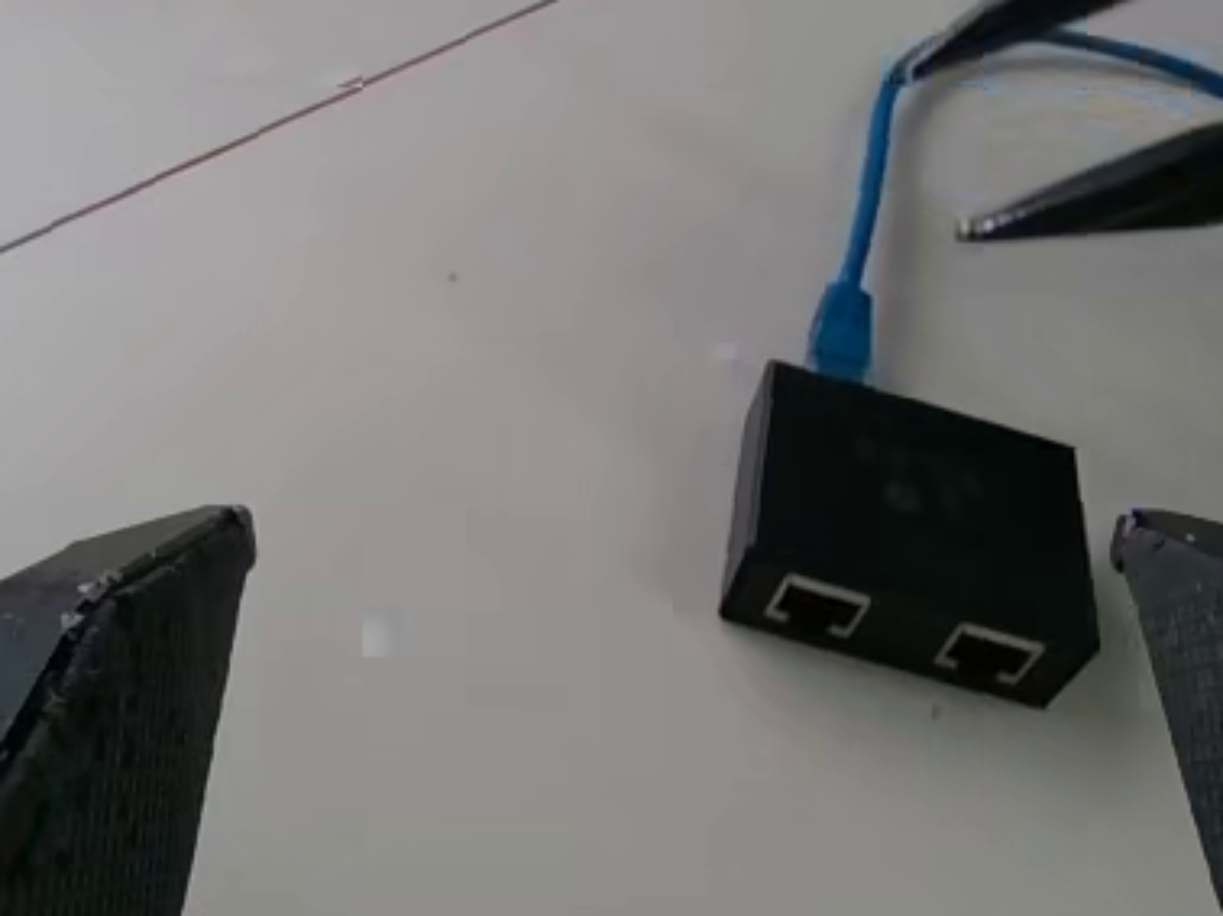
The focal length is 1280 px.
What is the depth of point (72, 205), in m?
0.22
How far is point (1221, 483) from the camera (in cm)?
23.2
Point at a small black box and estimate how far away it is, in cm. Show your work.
Location: (904, 532)
Edges: (737, 486), (1092, 586)
Apparent size = √((1092 - 737)² + (586 - 486)²) = 369 px
Physical size ≈ 5.7 cm
Depth = focal length · physical size / apparent size = 1280 · 5.7 / 369 = 19.8 cm
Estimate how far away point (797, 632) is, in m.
0.20
